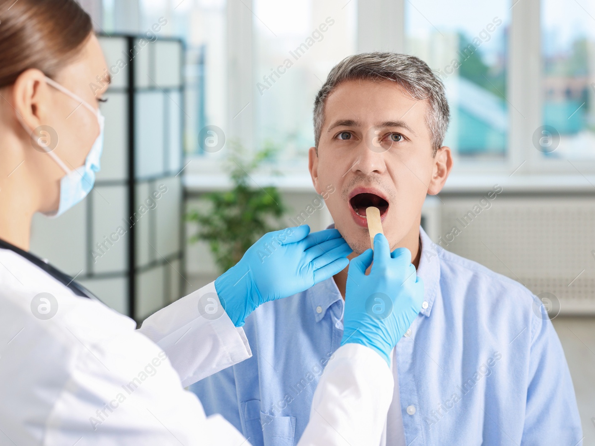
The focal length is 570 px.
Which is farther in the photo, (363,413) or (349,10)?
(349,10)

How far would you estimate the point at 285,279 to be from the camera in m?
1.26

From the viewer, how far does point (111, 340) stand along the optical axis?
2.48 feet

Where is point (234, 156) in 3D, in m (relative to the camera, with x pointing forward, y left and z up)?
(4.08, 0.45, 0.47)

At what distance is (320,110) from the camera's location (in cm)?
149

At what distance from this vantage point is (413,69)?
138 cm

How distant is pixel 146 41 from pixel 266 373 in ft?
9.60

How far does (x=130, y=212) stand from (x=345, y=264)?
2488mm

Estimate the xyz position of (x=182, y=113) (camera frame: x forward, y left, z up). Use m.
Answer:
(4.09, 0.82, 0.78)

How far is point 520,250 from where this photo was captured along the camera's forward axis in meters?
4.12

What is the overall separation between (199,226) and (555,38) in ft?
9.79

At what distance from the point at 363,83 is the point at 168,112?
276 centimetres

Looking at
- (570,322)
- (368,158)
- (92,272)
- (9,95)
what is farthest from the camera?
(570,322)

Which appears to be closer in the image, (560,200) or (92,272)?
(92,272)

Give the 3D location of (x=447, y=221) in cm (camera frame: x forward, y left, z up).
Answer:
(421, -110, 1)

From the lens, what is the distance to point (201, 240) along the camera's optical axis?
4111 mm

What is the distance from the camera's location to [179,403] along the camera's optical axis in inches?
31.3

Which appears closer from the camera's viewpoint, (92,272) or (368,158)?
(368,158)

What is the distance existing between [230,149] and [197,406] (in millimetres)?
3793

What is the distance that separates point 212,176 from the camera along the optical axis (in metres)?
4.67

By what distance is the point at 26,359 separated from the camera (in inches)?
27.8

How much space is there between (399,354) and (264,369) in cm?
30

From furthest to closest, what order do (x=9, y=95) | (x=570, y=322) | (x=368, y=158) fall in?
(x=570, y=322) > (x=368, y=158) > (x=9, y=95)
